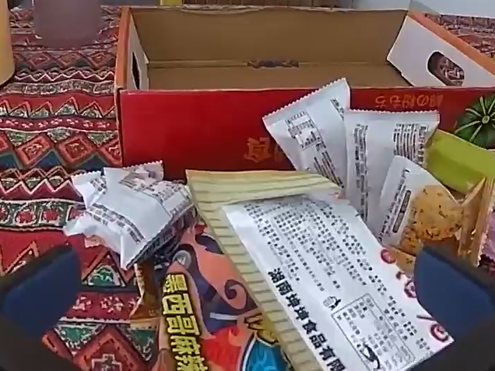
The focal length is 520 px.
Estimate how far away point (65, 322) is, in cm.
24.3
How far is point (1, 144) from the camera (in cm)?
39.4
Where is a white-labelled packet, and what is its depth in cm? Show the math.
Pixel: (307, 126)
Edges: (302, 97), (345, 182)
Size in the image = sqrt((345 - 302)^2 + (182 - 97)^2) = 95 px
Real size: about 6.3 cm
Depth = focal length * real size / size in the image = 520 * 6.3 / 95 = 34.5 cm
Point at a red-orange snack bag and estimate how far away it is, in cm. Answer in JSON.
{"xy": [217, 344], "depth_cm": 19.5}
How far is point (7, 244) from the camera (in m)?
0.290
